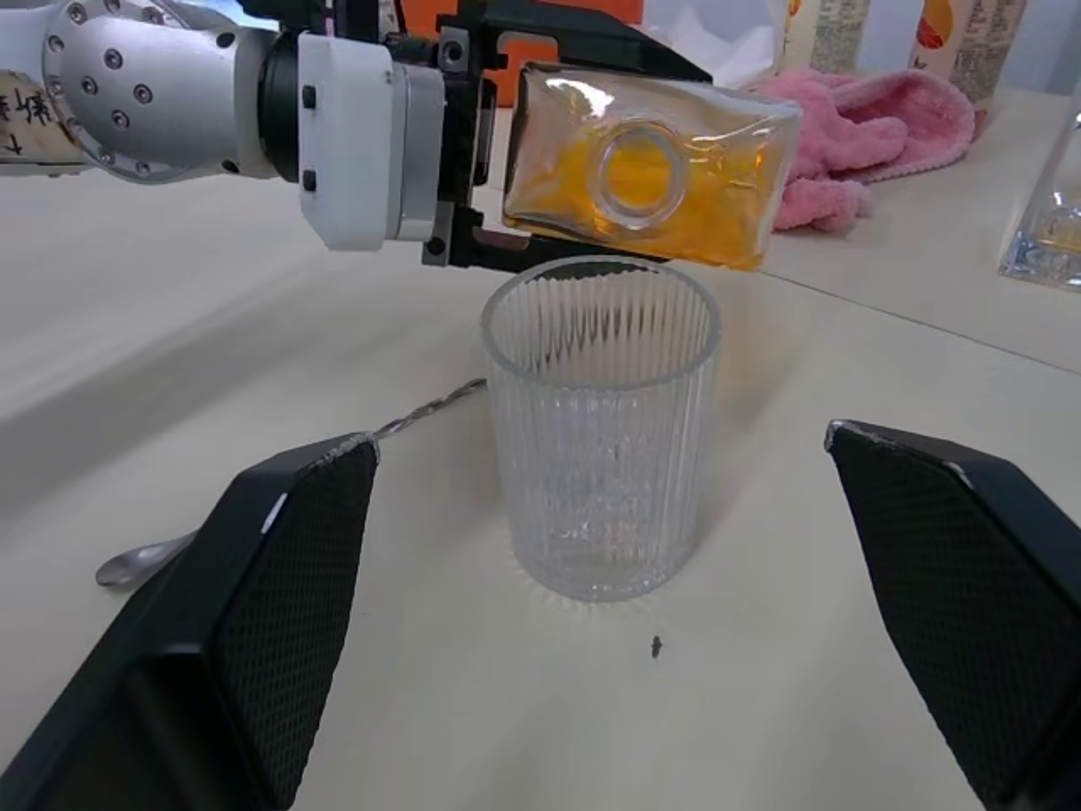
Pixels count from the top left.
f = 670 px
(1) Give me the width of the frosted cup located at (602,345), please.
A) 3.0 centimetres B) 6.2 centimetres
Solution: B) 6.2 centimetres
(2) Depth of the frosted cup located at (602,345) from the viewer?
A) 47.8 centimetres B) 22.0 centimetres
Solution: B) 22.0 centimetres
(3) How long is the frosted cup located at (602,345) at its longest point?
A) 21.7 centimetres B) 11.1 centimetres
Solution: B) 11.1 centimetres
